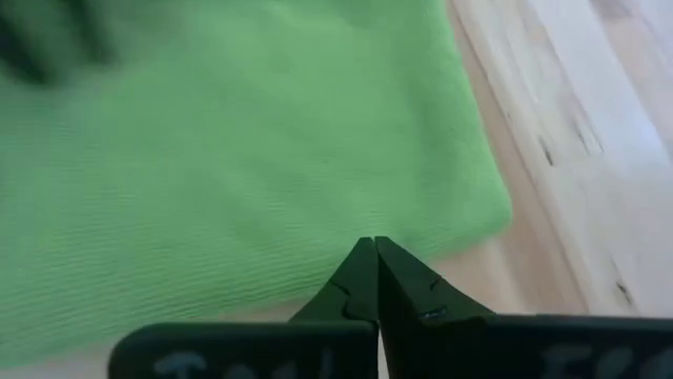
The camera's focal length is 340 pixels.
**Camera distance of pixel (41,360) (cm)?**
It's about 10.7 cm away.

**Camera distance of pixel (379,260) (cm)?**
It's about 8.7 cm away.

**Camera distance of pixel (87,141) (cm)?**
It's about 12.4 cm away.

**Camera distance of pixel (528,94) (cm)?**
It's about 18.5 cm away.

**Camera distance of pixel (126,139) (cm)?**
It's about 12.8 cm away.

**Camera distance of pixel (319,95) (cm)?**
It's about 15.2 cm away.

